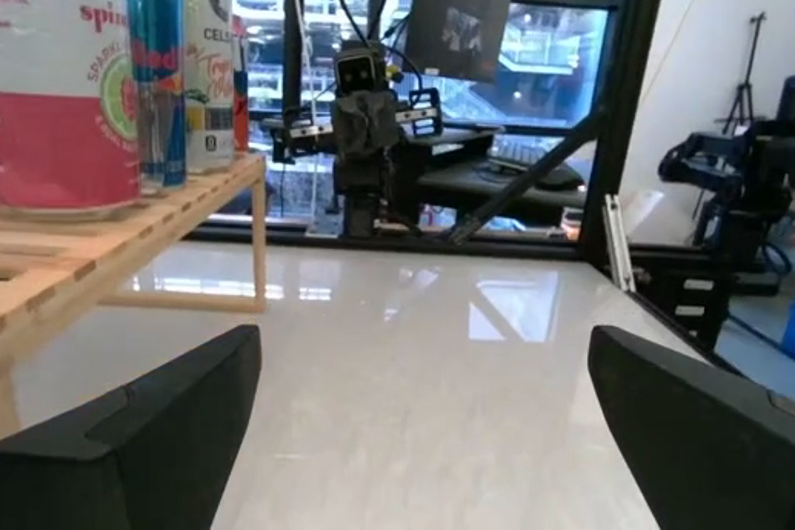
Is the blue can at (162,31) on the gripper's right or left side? left
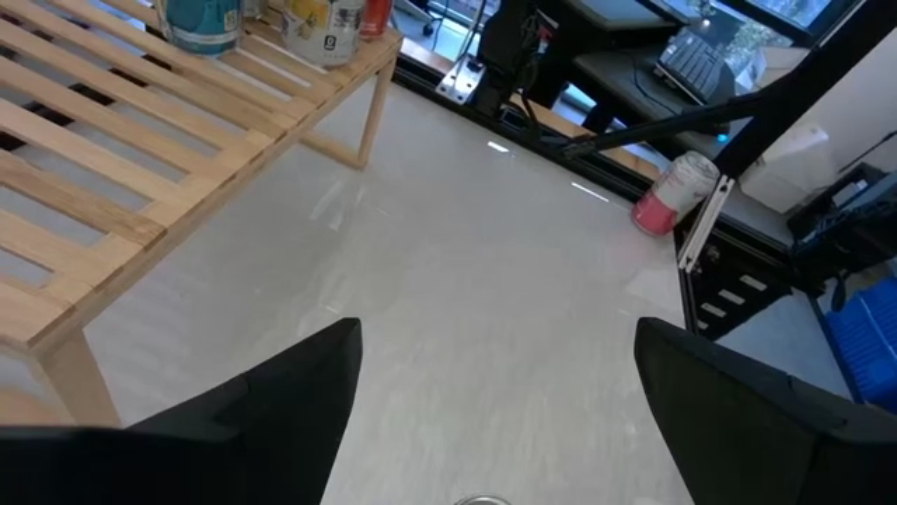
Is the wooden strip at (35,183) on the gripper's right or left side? left
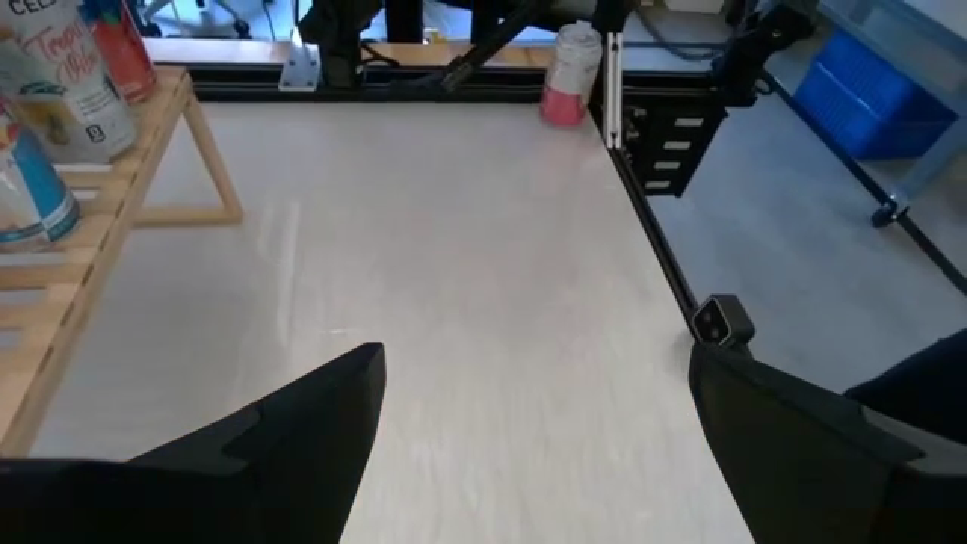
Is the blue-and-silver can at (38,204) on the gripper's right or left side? left
